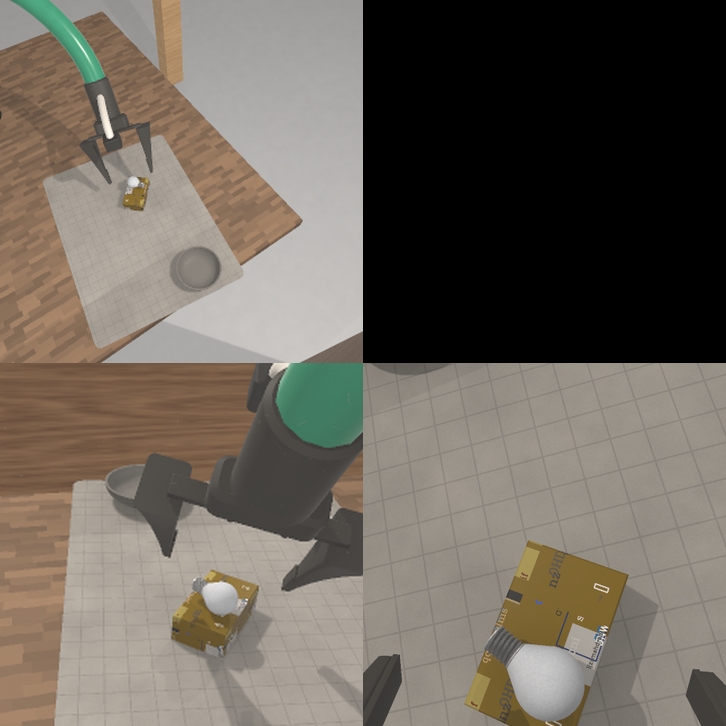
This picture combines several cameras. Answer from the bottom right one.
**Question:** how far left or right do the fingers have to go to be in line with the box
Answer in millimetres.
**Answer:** 5 mm right

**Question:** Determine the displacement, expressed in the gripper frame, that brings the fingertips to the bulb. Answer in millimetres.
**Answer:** 2 mm left, 9 mm down and 10 mm forward

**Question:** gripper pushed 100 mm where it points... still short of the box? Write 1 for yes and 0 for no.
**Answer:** 0

